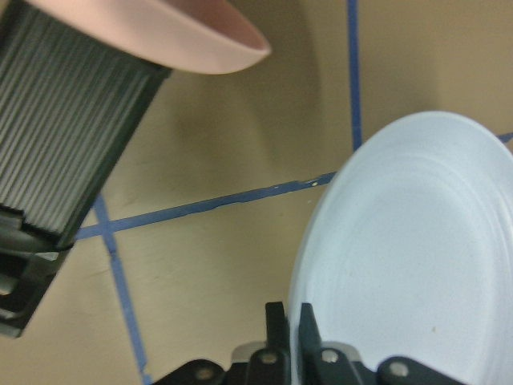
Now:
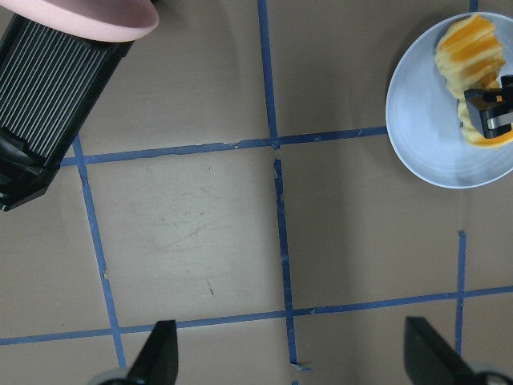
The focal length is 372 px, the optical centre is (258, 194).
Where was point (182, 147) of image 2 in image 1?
[246, 193]
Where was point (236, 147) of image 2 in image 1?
[315, 185]
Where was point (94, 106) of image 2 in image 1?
[121, 150]
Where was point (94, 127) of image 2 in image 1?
[123, 180]
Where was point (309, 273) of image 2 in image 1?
hidden
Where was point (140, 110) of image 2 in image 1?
[188, 149]
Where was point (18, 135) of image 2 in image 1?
[12, 208]
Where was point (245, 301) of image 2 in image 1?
hidden
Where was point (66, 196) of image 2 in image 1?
[87, 278]
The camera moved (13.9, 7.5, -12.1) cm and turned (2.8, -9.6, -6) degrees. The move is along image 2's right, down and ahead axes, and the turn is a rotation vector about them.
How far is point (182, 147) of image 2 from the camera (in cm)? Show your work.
Same point in image 1: (246, 193)
Lens distortion: small
Corrected for the turn = (246, 193) rotated by (-2.8, 9.6, 6) degrees = (308, 213)
Parallax in x = 308 − 182 = 126 px
Pixels from centre = 308 − 258 = 50 px
Depth = (focal length × move right − pixels from centre × move ahead) ÷ parallax = (372 × 13.9 − 50 × (-12.1)) ÷ 126 = (5170.8 − (-605)) ÷ 126 = 5775.8 ÷ 126 = 45.8 cm
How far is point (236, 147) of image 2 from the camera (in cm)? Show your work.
Same point in image 1: (315, 185)
Lens distortion: small
Corrected for the turn = (315, 185) rotated by (-2.8, 9.6, 6) degrees = (381, 213)
Parallax in x = 381 − 236 = 145 px
Pixels from centre = 381 − 258 = 123 px
Depth = (focal length × move right − pixels from centre × move ahead) ÷ parallax = (372 × 13.9 − 123 × (-12.1)) ÷ 145 = (5170.8 − (-1488.3)) ÷ 145 = 6659.1 ÷ 145 = 45.9 cm
